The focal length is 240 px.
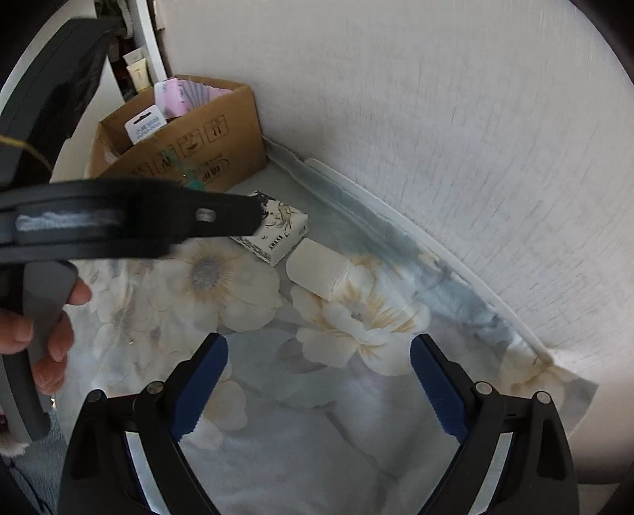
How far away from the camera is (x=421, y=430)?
162 millimetres

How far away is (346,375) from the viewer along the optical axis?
0.637ft

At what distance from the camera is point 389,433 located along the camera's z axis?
16.5 centimetres

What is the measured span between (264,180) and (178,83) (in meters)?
0.263

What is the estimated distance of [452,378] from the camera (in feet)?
0.237

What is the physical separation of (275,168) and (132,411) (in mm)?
328

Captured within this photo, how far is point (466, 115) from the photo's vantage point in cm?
11.9

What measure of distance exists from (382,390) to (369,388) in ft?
0.037

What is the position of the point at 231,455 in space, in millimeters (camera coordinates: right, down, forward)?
(-76, 167, 156)

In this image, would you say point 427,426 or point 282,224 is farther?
point 282,224

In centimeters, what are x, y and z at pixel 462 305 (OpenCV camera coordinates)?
(14.1, 3.8, 20.5)

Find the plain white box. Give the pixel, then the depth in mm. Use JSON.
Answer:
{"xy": [317, 273], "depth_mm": 235}

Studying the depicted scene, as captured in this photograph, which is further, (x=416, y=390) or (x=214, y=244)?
(x=214, y=244)

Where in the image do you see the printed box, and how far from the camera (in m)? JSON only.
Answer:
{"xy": [279, 234], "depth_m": 0.236}

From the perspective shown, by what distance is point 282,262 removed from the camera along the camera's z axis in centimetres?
24.8

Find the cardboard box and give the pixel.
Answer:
(178, 147)

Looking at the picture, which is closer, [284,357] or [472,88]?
[472,88]

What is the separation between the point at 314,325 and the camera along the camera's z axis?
21.7cm

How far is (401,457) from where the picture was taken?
152mm

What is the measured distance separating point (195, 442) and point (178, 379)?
0.161 m
